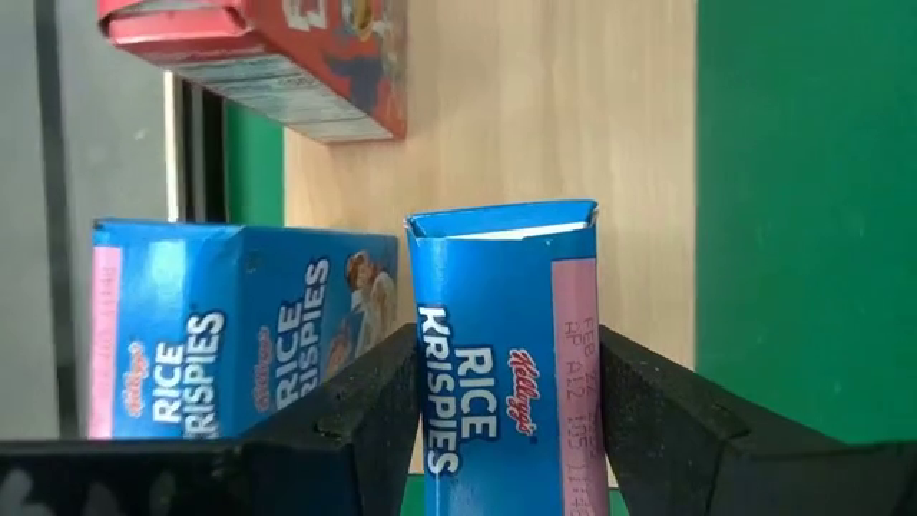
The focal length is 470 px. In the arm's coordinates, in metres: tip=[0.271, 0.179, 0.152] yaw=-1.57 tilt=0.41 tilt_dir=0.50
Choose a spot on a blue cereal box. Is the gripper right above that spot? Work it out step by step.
Blue cereal box: at (502, 257)
Going straight down, the gripper lands at: (505, 343)
Offset right in the picture ≈ 0.003 m
Offset up in the picture ≈ 0.020 m
Picture right, in the arm's axes = (cos(yaw), sin(yaw)) = (cos(-1.57), sin(-1.57)) = (0.001, -1.000)
Picture up, in the arm's axes = (-sin(yaw), cos(yaw)) = (1.000, 0.001)
Move = offset right × picture right + offset up × picture up = 0.003 × (0.001, -1.000) + 0.020 × (1.000, 0.001) = (0.020, -0.003) m
New position = tip + move = (0.271, 0.179) + (0.020, -0.003) = (0.291, 0.176) m
Distance to move = √(0.020² + (-0.003)²) = 0.02022 m
Lined up (within 0.02 m)? 0.02022 ≥ 0.02, so no
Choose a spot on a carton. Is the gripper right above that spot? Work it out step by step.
Carton: at (301, 58)
Going straight down, the gripper lands at: (505, 343)
Offset right in the picture ≈ -0.057 m
Offset up in the picture ≈ 0.076 m
Picture right, in the arm's axes = (cos(yaw), sin(yaw)) = (cos(-1.57), sin(-1.57)) = (0.001, -1.000)
Picture up, in the arm's axes = (-sin(yaw), cos(yaw)) = (1.000, 0.001)
Move = offset right × picture right + offset up × picture up = -0.057 × (0.001, -1.000) + 0.076 × (1.000, 0.001) = (0.076, 0.057) m
New position = tip + move = (0.271, 0.179) + (0.076, 0.057) = (0.347, 0.236) m
Distance to move = √(0.076² + 0.057²) = 0.095 m
Lined up (within 0.02 m)? 0.095 ≥ 0.02, so no
